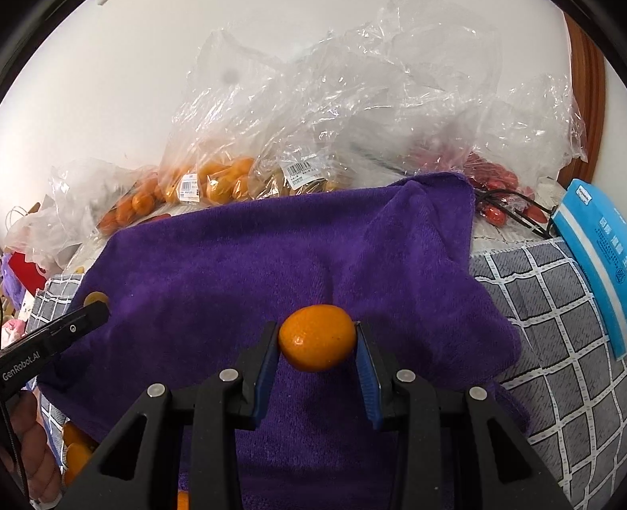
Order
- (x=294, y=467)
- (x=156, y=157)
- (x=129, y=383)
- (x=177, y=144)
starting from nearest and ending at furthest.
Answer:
(x=294, y=467), (x=129, y=383), (x=177, y=144), (x=156, y=157)

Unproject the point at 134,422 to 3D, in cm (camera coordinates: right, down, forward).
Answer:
(-5.3, 4.7, 4.4)

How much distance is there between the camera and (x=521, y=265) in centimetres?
14.6

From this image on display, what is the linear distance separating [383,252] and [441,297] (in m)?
0.055

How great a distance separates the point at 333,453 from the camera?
9.0 centimetres

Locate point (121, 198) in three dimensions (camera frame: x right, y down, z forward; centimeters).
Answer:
(-30.7, -9.4, 29.7)

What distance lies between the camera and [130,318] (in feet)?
0.561

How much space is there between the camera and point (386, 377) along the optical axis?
7.3 centimetres

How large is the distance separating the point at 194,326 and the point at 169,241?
4.20 inches

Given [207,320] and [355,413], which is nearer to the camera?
[355,413]

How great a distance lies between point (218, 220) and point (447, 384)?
0.700 feet

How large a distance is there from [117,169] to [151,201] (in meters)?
0.084

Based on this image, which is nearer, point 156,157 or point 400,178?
point 400,178

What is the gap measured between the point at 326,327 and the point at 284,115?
242 millimetres

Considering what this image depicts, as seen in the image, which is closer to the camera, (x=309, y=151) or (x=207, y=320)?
(x=207, y=320)

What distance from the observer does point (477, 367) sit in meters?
0.080

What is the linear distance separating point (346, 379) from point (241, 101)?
0.309 metres

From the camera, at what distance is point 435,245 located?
138mm

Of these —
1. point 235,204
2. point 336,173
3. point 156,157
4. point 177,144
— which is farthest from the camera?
point 156,157

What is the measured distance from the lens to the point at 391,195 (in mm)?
183

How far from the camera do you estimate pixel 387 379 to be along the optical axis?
72mm

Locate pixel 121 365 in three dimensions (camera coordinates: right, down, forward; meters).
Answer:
(-0.155, 0.086, 0.137)

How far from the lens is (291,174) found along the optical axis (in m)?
0.240
